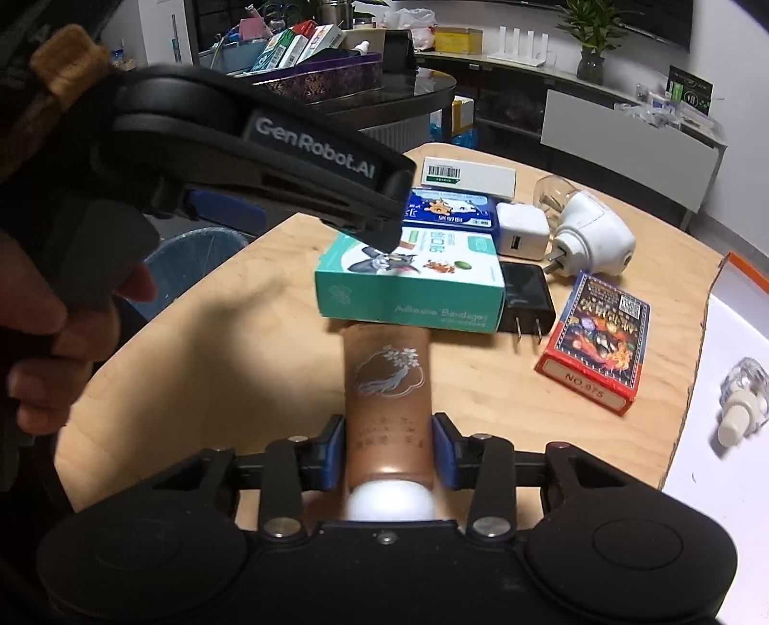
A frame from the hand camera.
[request] distance from camera to the bandage box located at column 409, row 283? Don't guess: give unknown if it isn't shown.
[reply] 17.9 centimetres.
[request] What distance is the red card pack located at column 596, row 337 from the camera at? Don't guess: give unknown if it isn't shown.
[reply] 17.8 centimetres.
[request] Compute the depth of the black adapter located at column 526, row 294 in camera coordinates. Don't guess: give unknown if it isn't shown.
[reply] 19.9 centimetres.
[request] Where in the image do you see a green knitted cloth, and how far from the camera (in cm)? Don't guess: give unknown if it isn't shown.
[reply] unknown
